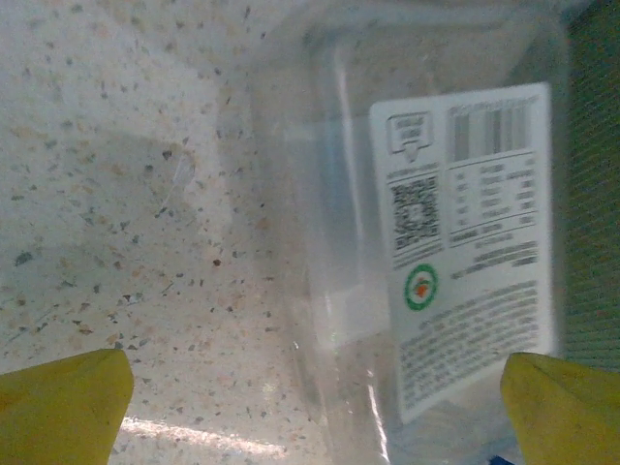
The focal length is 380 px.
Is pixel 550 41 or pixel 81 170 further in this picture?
pixel 550 41

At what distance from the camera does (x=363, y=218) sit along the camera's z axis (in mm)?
90

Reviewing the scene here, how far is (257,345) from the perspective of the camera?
5.41 inches

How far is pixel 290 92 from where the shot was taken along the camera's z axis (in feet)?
0.422

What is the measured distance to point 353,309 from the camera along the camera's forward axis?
0.096m

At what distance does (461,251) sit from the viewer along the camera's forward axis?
0.103 metres

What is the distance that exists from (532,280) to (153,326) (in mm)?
120

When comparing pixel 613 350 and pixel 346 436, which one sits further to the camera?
pixel 346 436

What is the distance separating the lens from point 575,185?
0.413 ft

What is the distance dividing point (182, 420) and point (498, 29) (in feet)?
0.660

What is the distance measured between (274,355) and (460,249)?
78 millimetres

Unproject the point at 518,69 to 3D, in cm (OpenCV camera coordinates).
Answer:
(9.3, -7.2, 16.5)

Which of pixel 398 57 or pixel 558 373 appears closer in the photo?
pixel 558 373

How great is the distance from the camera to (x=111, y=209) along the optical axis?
112 mm

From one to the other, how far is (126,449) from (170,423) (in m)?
0.015

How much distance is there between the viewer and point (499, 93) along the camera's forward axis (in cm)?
9.9

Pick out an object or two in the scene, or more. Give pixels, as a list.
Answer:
- clear bottle (455,242)

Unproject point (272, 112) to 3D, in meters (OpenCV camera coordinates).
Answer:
(-0.013, -0.040, 0.127)
